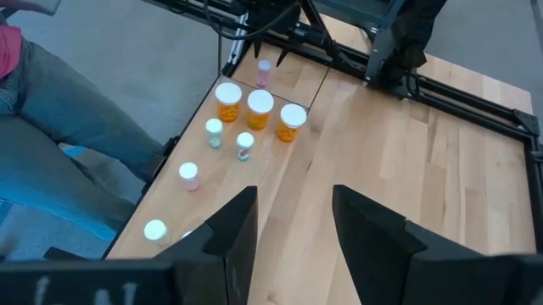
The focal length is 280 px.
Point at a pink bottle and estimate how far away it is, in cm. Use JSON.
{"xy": [265, 64], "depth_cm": 58.9}
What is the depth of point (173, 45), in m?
1.759
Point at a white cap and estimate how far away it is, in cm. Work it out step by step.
Position in the image: (260, 98)
Edge pixels: (248, 102), (273, 102)
Size in the image = 273 - 248 = 25 px
Real size ~ 4.4 cm
Depth = focal length * real size / size in the image = 280 * 4.4 / 25 = 49.3 cm
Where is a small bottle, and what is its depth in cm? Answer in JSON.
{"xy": [246, 140], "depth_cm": 44.5}
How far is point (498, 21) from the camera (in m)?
2.517
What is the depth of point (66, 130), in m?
0.730
